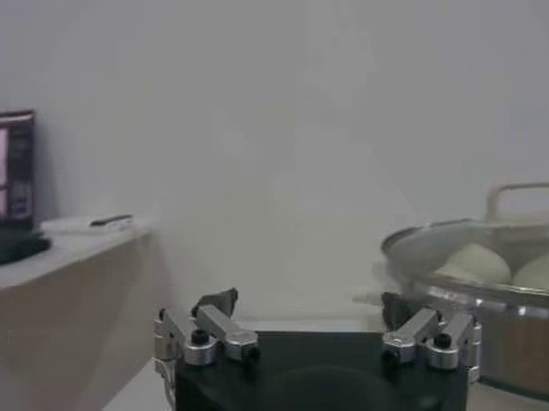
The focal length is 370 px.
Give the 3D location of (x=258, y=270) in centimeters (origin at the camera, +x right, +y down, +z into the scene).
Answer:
(-3.0, 13.0, 73.7)

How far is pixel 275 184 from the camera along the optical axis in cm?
71.4

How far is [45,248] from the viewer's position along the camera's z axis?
57.6 centimetres

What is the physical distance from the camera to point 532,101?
595 mm

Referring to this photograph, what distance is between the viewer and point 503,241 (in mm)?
437

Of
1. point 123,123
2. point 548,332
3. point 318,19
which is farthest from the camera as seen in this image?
point 123,123

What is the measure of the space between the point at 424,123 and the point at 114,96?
60.8 centimetres

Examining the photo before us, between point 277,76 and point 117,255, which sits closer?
point 277,76

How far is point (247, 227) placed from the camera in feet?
2.403

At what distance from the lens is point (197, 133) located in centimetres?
73.5

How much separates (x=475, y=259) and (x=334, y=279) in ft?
1.063

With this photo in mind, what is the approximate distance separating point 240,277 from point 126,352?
12.57 inches

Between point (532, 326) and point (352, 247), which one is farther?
point (352, 247)

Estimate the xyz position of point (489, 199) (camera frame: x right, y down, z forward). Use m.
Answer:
(0.387, -0.011, 0.637)

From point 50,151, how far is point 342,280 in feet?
2.180

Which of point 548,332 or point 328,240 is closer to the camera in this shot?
point 548,332

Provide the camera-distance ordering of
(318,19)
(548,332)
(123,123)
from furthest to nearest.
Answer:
(123,123) → (318,19) → (548,332)

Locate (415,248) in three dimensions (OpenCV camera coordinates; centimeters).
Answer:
(17.2, 5.2, 43.9)

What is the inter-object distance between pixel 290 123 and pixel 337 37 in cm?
17.5

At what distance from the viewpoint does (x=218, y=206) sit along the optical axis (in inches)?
29.15

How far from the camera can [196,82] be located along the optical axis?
0.726 meters

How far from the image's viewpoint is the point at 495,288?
24.4cm

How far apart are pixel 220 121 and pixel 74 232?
1.119 ft
